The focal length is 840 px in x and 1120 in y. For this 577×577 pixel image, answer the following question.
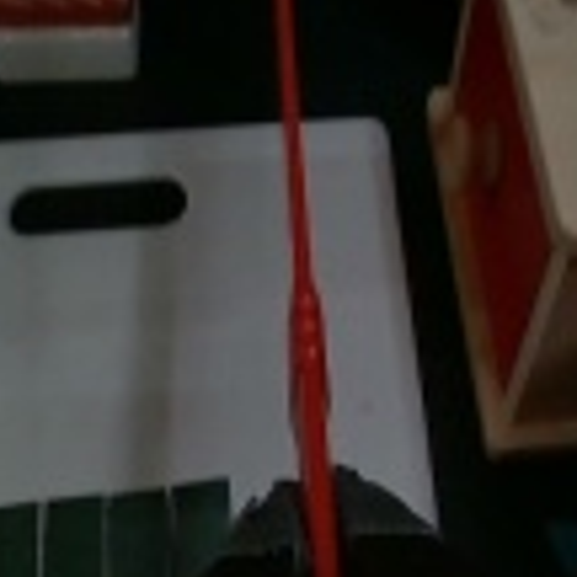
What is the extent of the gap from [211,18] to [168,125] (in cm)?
5.6

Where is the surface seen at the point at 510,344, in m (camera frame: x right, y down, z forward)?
(0.080, 0.015, 0.302)

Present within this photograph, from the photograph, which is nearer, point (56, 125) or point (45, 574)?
point (45, 574)

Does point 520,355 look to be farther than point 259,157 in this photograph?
No

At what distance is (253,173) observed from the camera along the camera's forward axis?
38.3cm

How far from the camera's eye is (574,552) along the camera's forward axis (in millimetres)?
307

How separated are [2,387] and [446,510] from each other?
178 mm

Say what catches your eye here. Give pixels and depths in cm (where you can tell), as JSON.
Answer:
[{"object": "blade", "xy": [301, 221]}, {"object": "sushi roll", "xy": [152, 568], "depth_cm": 26.2}]

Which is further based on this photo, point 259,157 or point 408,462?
point 259,157

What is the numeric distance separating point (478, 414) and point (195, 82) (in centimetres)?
17.9

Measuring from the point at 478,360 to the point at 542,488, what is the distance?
45 millimetres

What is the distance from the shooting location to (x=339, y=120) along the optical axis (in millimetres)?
397

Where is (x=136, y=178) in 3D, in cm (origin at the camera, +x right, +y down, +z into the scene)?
(-6.8, -3.6, 37.9)

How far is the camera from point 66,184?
37.6cm

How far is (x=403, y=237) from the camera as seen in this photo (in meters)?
0.37

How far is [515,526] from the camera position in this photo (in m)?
0.31

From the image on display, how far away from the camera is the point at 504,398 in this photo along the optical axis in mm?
311

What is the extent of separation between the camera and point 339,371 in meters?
0.34
